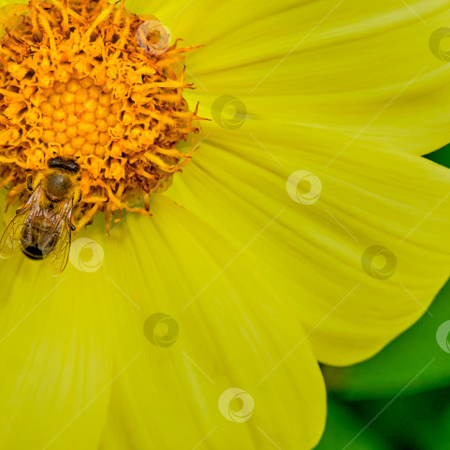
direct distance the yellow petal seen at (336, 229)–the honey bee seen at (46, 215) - 35 mm
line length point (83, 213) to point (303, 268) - 29 mm
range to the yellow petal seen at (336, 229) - 134 mm
